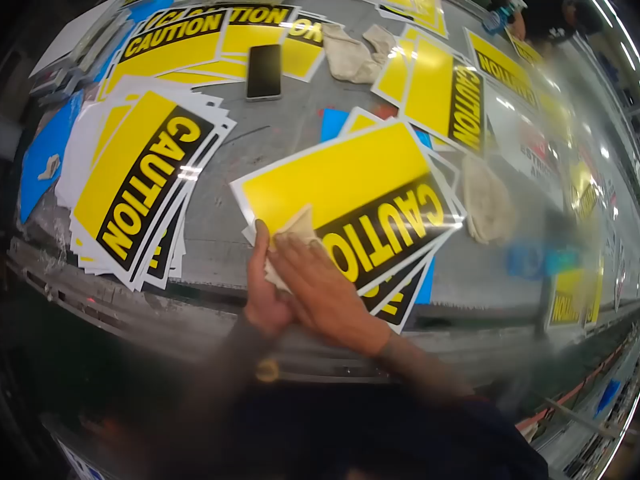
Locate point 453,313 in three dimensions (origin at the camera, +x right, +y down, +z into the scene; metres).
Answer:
(0.277, 0.154, 0.440)

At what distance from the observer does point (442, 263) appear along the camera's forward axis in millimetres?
442

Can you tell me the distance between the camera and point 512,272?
1.516ft

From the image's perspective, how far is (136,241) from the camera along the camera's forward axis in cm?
36.2

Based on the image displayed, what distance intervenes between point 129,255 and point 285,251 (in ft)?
1.019

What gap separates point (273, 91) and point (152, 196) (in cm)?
29.8

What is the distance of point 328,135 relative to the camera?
41.9cm

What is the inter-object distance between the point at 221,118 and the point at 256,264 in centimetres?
28.9

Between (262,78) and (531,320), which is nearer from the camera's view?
(262,78)

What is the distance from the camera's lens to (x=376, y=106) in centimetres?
43.7

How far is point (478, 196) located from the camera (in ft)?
1.502

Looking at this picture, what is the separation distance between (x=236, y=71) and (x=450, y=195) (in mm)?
500

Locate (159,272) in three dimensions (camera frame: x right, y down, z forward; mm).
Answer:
(-289, 56, 370)

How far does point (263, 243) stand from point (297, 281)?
0.067 m

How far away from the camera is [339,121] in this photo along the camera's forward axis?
422 mm

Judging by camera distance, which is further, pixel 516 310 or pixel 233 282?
pixel 516 310

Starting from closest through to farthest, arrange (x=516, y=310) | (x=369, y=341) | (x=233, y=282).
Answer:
(x=369, y=341)
(x=233, y=282)
(x=516, y=310)

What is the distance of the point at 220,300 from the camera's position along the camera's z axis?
538 millimetres

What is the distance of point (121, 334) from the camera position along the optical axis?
1.151ft

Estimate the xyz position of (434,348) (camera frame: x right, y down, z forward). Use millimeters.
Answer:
(228, 220, 421)

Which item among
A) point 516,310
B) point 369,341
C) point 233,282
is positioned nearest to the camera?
point 369,341

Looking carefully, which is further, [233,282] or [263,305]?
[233,282]

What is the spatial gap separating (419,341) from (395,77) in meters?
0.559
